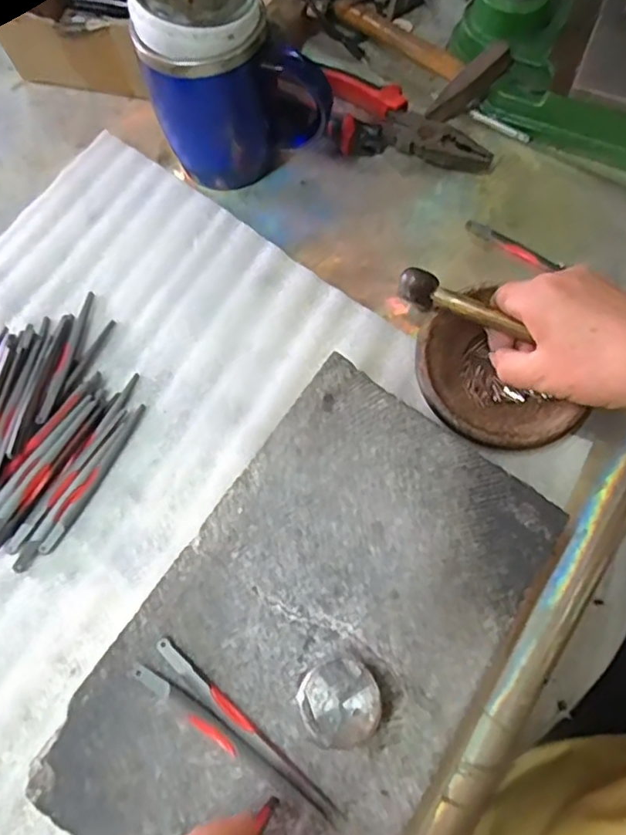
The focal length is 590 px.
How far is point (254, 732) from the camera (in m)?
0.261
